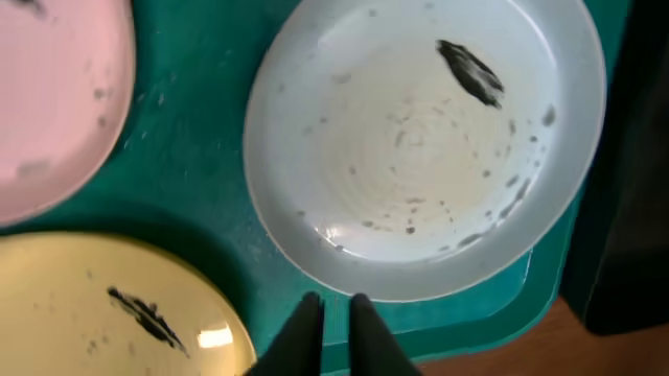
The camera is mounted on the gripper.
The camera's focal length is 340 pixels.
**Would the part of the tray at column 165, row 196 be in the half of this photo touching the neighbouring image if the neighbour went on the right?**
no

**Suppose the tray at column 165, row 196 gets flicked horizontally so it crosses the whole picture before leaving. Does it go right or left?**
right

